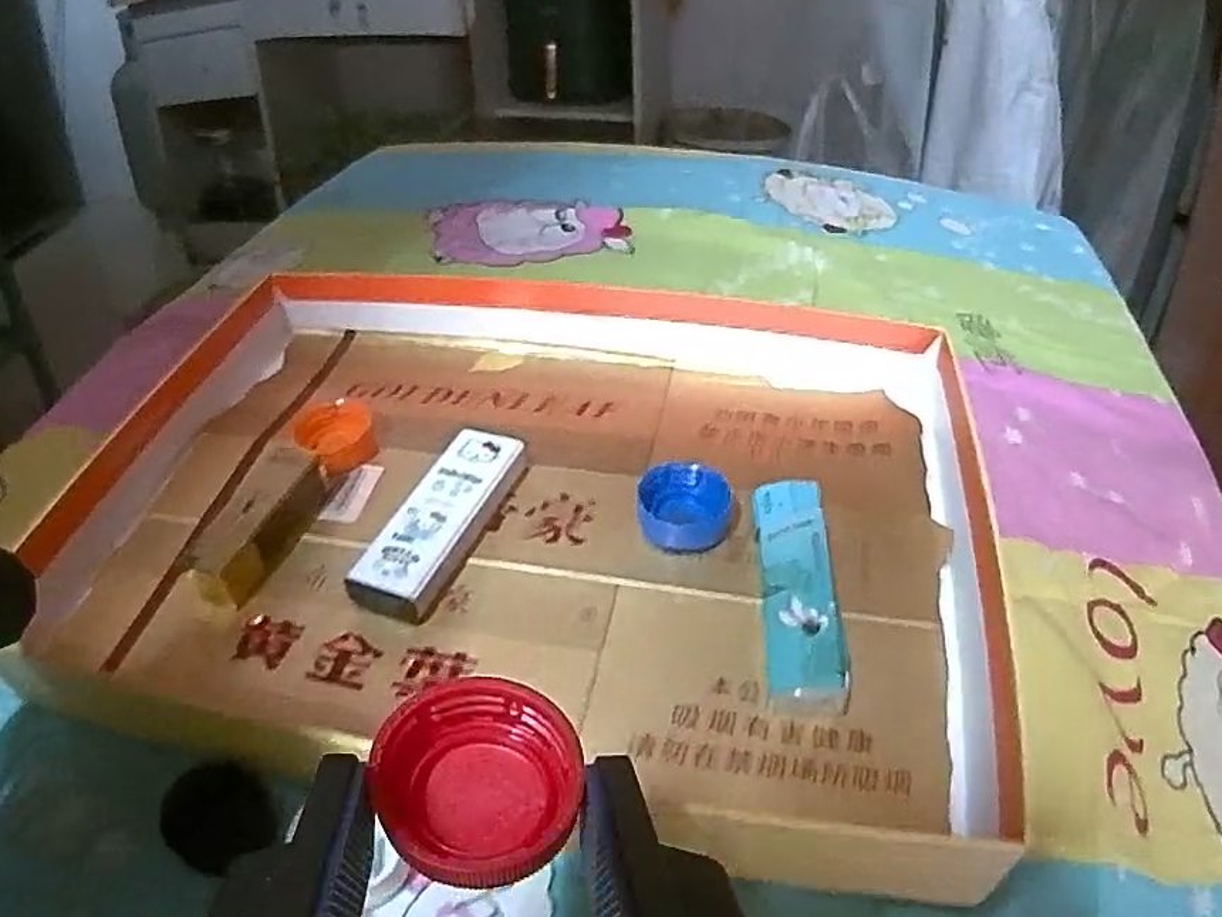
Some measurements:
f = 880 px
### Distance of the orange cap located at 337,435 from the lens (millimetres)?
Roughly 316 mm.

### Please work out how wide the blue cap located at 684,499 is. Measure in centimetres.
Just about 3.0 cm.

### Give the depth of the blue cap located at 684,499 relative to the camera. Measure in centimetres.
That's 28.0 cm.

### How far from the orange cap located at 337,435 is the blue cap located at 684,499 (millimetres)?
Looks like 126 mm.

